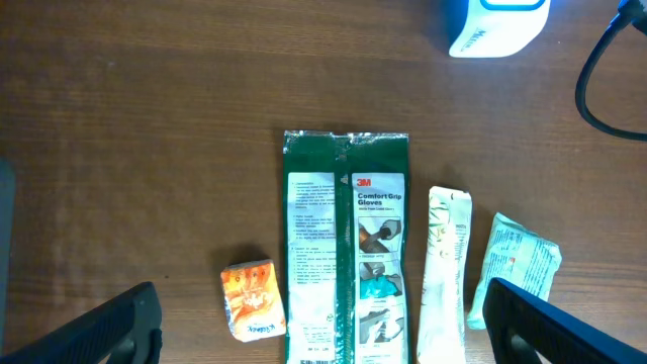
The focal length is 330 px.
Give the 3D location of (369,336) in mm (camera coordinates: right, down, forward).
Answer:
(47, 162, 345)

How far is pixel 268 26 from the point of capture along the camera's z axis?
1.222ft

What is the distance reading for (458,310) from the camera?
1.119 ft

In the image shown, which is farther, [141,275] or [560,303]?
[560,303]

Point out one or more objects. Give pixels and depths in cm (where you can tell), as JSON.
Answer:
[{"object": "black cable", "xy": [581, 90]}, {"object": "scanner", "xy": [496, 28], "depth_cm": 34.1}]

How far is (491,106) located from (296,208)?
0.266 m

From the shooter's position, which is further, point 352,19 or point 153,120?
point 352,19

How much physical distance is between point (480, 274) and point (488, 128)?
17.4cm

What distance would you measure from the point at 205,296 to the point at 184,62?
257 mm

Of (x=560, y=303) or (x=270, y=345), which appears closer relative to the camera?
(x=270, y=345)

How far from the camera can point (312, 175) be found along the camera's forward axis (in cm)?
36.1

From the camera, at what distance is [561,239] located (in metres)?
0.397

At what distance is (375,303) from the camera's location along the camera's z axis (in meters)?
0.347

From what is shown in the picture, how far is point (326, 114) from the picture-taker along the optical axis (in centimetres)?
37.5

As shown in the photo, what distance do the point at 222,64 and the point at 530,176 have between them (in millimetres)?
386

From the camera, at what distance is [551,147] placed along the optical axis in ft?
1.321

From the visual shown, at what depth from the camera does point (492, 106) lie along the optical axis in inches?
15.63

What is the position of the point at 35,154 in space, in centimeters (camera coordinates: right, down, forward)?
(-30.1, -3.0, 33.8)
